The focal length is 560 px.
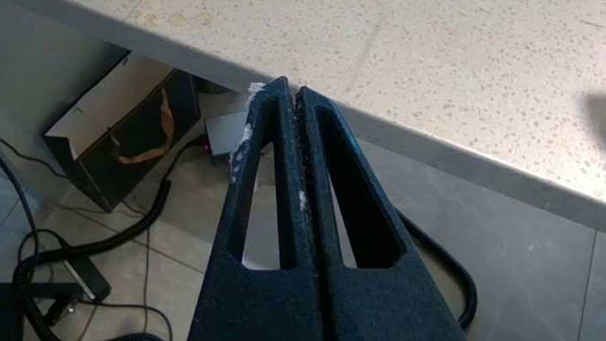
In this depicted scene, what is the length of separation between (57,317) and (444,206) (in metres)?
0.846

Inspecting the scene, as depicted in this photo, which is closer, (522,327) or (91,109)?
(91,109)

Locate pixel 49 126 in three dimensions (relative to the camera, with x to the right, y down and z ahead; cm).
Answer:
(-48.5, -8.3, 101.0)

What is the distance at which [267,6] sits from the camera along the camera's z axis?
43.7 centimetres

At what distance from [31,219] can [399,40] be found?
3.304 feet

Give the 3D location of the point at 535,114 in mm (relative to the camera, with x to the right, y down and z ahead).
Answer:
(165, -42, 415)

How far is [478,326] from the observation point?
1154 millimetres

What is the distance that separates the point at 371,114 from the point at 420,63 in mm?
61

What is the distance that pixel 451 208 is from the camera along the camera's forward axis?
1.264 meters

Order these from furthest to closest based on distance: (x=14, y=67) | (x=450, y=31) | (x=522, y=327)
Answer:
(x=522, y=327), (x=14, y=67), (x=450, y=31)

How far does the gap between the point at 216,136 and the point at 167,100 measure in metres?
0.183

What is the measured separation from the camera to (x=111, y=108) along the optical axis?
1.022 metres

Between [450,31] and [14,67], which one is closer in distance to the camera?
[450,31]

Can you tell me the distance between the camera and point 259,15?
1.418 feet

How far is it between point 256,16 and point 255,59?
1.67 inches

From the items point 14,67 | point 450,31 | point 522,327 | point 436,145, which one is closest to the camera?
point 436,145

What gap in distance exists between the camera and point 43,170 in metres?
1.082

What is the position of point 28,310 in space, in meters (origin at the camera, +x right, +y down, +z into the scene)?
(-0.527, 0.269, 1.035)

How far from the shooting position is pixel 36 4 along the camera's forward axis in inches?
17.18

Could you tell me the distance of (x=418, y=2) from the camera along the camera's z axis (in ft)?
1.479

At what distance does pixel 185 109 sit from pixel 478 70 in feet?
2.880

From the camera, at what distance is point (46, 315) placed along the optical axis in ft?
3.551

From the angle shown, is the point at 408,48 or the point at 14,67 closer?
the point at 408,48
